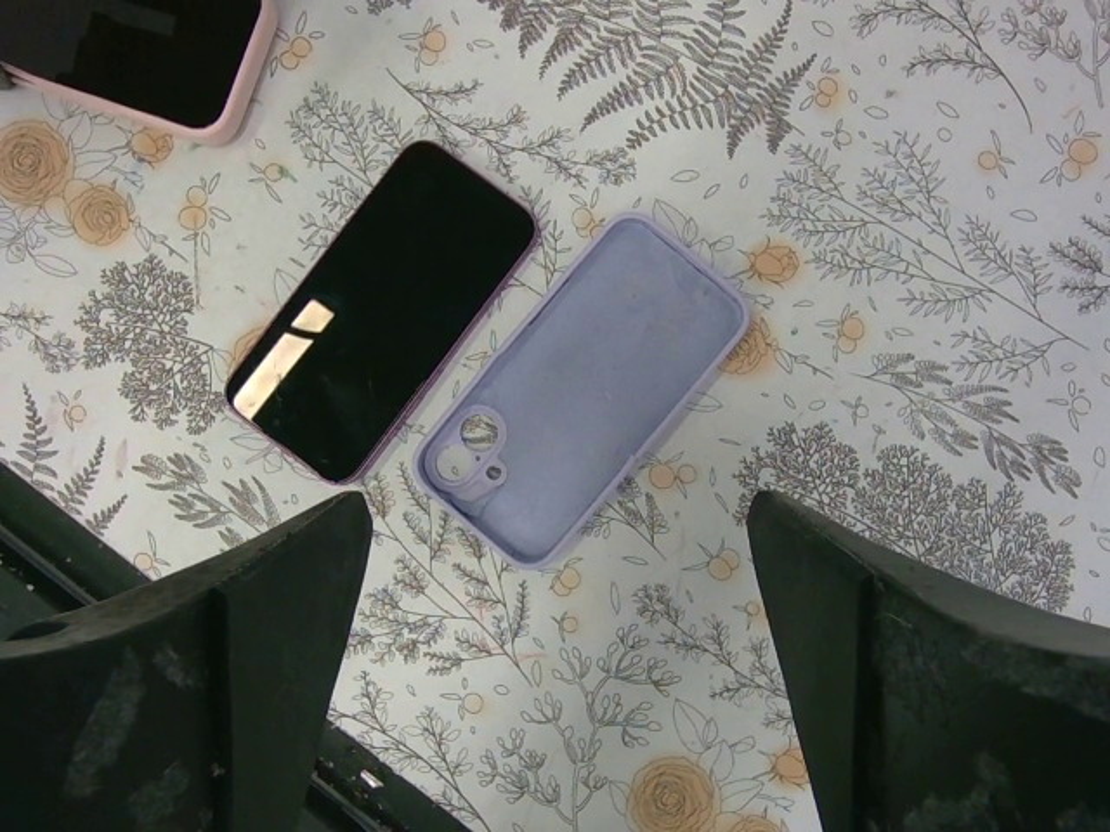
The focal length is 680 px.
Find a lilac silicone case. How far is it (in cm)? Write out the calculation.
Position in the image: (592, 380)
Edge pixels: (466, 526), (695, 259)
Size in pixels = √((695 − 466)² + (526 − 259)²) = 352 px
True size ≈ 15.4 cm
Distance from the camera = focal length × true size ÷ size in pixels = 680 × 15.4 ÷ 352 = 29.8 cm
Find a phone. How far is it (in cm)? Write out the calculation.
Position in the image: (425, 252)
Edge pixels: (279, 445), (483, 177)
Size in pixels = √((483 − 279)² + (445 − 177)²) = 337 px
True size ≈ 14.5 cm
Distance from the camera = focal length × true size ÷ size in pixels = 680 × 14.5 ÷ 337 = 29.3 cm
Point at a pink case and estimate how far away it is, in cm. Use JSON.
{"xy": [221, 130], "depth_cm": 29.9}
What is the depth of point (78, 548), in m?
0.303
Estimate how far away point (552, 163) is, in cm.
30.3
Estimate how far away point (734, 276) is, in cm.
30.1
